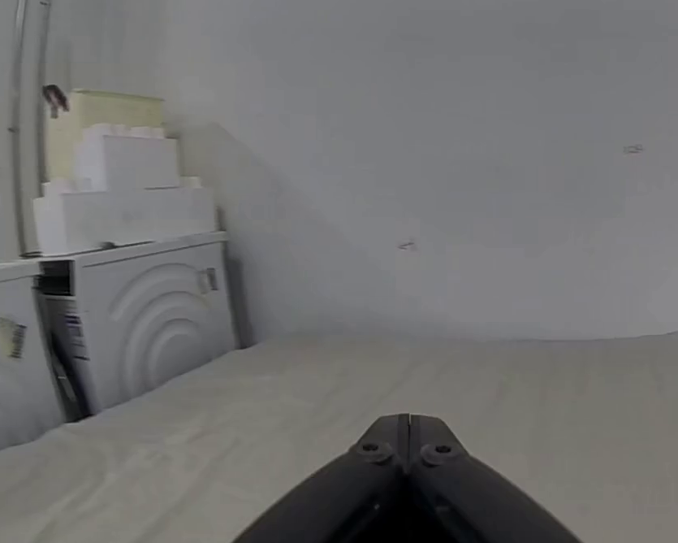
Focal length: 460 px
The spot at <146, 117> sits 1448 mm from the camera.
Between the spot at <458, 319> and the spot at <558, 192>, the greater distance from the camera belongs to the spot at <458, 319>.
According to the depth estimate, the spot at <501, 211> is 1148 mm from the camera.
